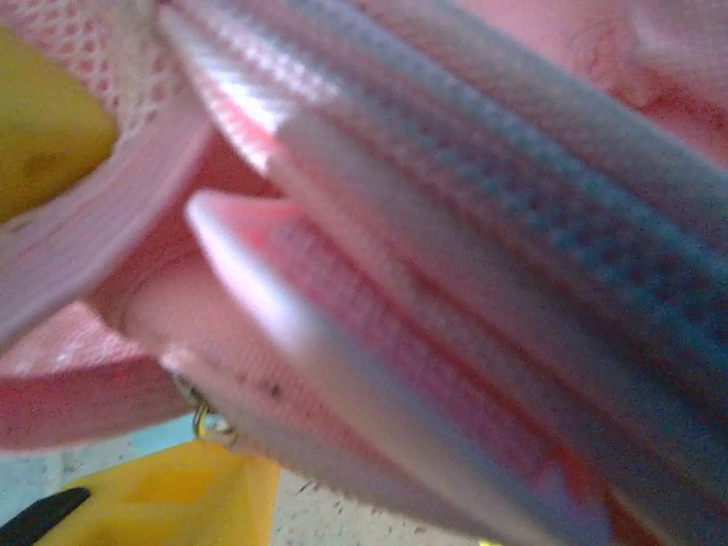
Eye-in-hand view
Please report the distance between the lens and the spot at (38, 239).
4.9 centimetres.

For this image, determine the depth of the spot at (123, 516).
5.9 centimetres.

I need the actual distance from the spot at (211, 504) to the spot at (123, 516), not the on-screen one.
1.1 centimetres.

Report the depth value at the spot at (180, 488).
7.3 centimetres.

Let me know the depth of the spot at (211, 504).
6.1 centimetres.

